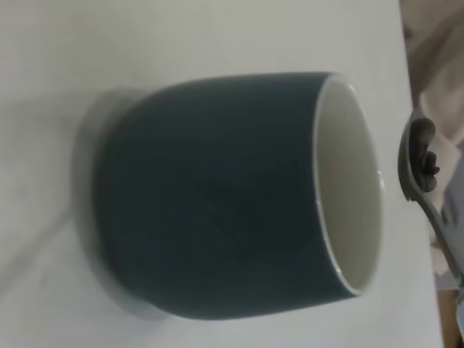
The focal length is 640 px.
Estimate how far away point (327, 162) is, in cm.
24.7
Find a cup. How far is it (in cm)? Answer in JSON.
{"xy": [235, 185], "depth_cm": 21.1}
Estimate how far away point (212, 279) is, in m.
0.230
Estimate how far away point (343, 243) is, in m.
0.247
